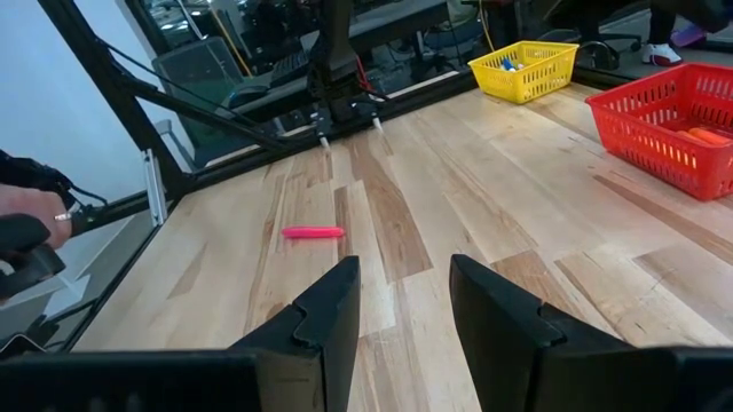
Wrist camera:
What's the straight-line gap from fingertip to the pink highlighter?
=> About 14 inches from the pink highlighter.
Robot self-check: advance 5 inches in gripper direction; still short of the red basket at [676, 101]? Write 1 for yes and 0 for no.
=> 1
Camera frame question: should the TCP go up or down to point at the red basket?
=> Go up to aim at the red basket.
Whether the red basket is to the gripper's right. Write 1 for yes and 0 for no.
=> 1
